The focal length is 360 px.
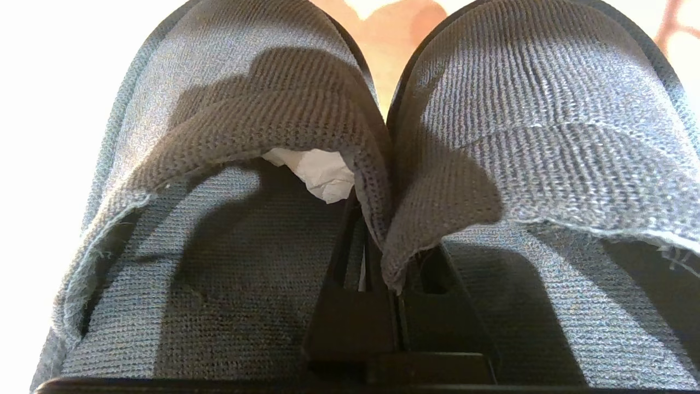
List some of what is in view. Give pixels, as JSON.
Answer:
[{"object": "slippers", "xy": [353, 162]}]

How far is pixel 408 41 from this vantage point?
0.366 meters
